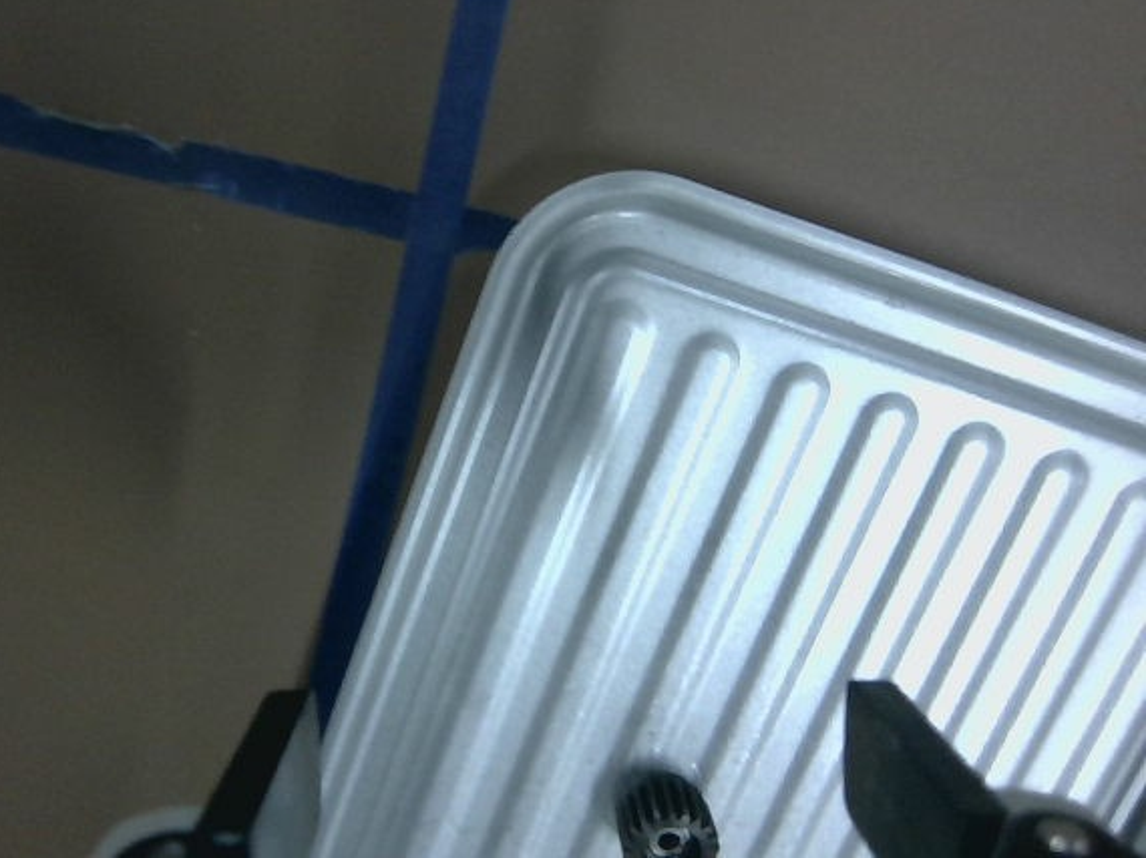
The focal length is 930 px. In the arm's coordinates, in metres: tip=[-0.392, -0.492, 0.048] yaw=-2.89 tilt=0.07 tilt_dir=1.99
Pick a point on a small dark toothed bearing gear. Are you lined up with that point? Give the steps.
Small dark toothed bearing gear: at (664, 824)
Spot straight below the gripper: (560, 612)
Offset right in the image ≈ 0.021 m
Offset up in the image ≈ -0.047 m
Image right, in the arm's axes = (cos(yaw), sin(yaw)) = (cos(-2.89), sin(-2.89)) = (-0.969, -0.249)
Image up, in the arm's axes = (-sin(yaw), cos(yaw)) = (0.249, -0.969)
Move = offset right * image right + offset up * image up = 0.021 * (-0.969, -0.249) + (-0.047) * (0.249, -0.969) = (-0.032, 0.040) m
Target = tip + move = (-0.392, -0.492) + (-0.032, 0.040) = (-0.424, -0.452) m
Length of the move = sqrt((-0.032)^2 + 0.040^2) = 0.051 m
Lined up (within 0.02 m)? 0.051 >= 0.02, so no
